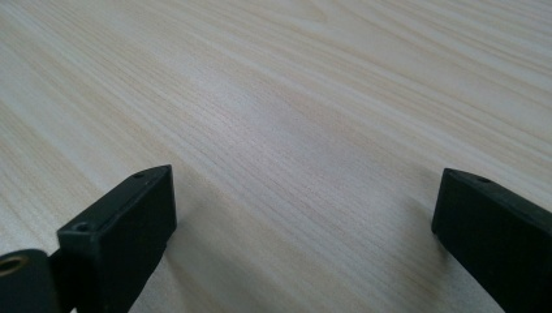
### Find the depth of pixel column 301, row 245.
3.8 inches

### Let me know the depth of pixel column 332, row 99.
4.9 inches

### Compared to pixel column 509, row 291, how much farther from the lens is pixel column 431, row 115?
2.3 inches

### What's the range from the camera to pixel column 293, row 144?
4.5 inches

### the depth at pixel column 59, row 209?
4.1 inches

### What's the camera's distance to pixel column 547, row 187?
4.2 inches

